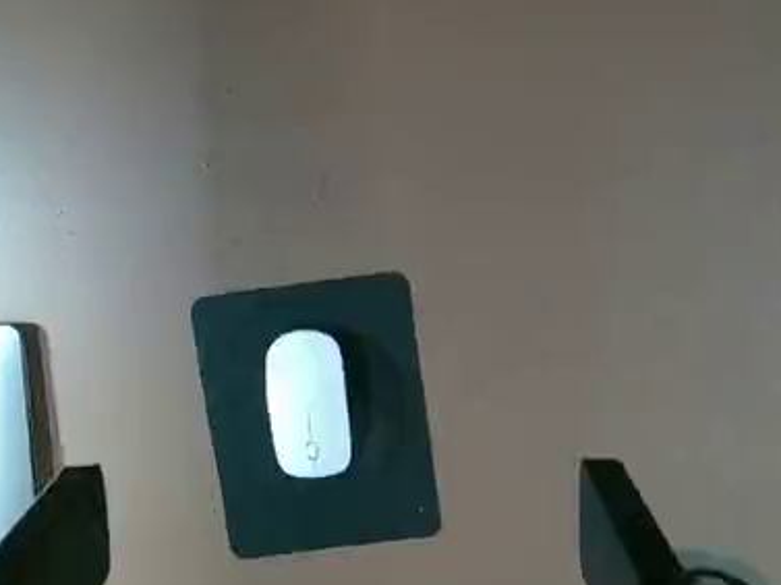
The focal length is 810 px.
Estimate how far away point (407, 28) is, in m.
0.580
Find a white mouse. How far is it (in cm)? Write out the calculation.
Location: (305, 368)
Endpoints: (299, 330), (316, 478)
Apparent size = sqrt((316 - 299)**2 + (478 - 330)**2) = 149 px
Actual size ~ 11.4 cm
Distance from the camera = focal length * actual size / apparent size = 810 * 11.4 / 149 = 62.0 cm
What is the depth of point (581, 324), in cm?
59.9
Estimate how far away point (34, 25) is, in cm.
58.4
